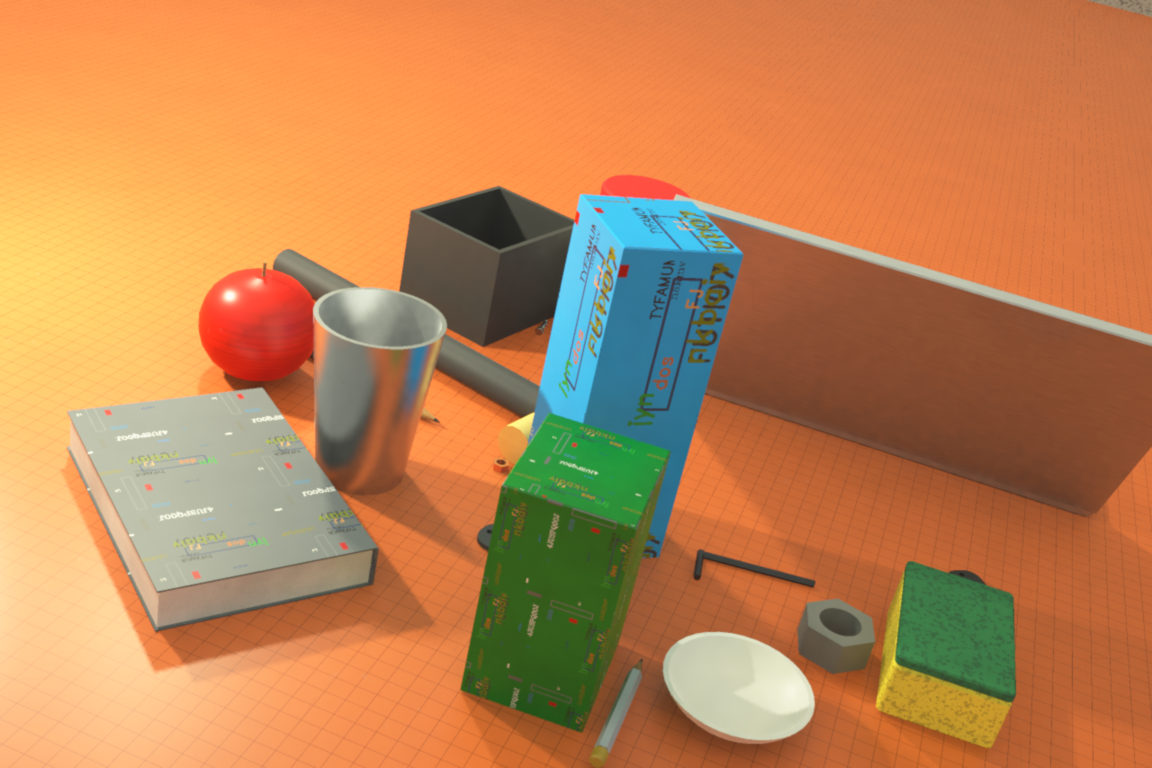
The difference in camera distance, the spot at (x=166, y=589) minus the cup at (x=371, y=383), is -10.0 cm.
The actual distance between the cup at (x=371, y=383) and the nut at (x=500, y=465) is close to 13.1 cm.
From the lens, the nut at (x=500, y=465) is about 84.1 cm away.
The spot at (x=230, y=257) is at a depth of 104.1 cm.
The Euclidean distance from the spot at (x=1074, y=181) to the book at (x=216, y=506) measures 139.4 cm.
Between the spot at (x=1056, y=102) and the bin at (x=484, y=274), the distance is 152.5 cm.
